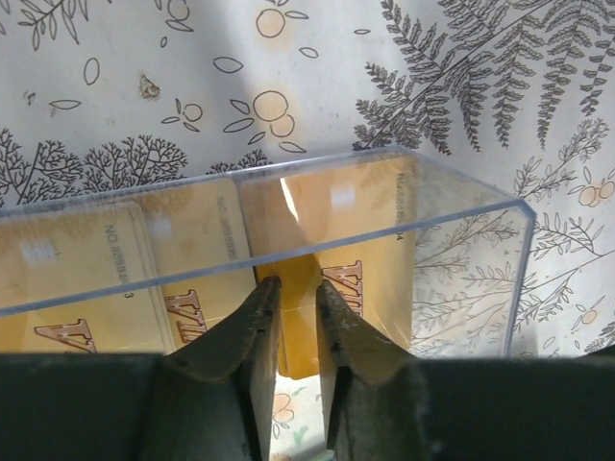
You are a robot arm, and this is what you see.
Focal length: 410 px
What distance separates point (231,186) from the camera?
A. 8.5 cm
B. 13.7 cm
B. 13.7 cm
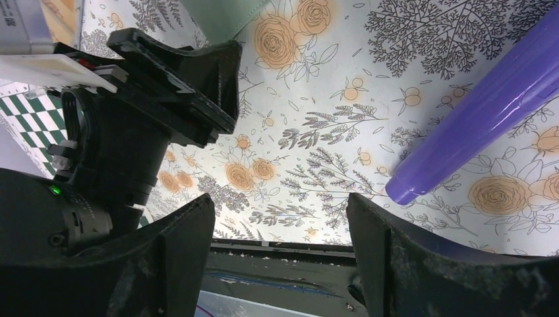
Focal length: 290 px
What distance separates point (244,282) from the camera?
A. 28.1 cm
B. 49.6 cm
B. 49.6 cm
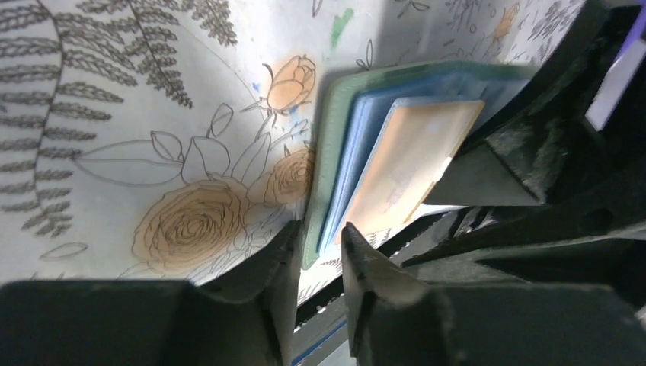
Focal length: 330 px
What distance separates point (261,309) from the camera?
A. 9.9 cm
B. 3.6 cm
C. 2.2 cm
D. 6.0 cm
D. 6.0 cm
